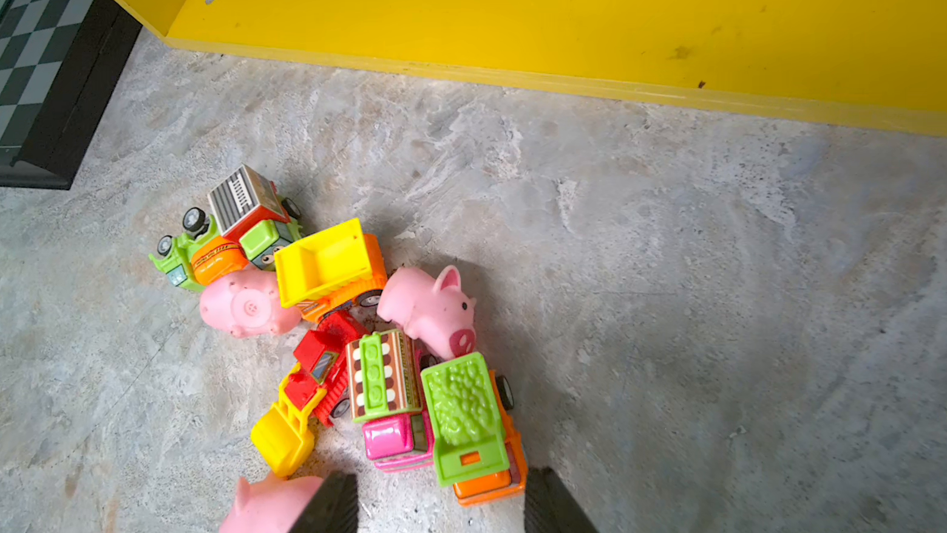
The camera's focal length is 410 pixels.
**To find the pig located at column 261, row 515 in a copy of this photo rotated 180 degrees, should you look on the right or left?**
Right

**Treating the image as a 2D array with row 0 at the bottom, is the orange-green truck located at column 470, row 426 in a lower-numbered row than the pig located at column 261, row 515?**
No

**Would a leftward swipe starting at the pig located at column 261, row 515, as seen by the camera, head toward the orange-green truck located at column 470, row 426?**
No

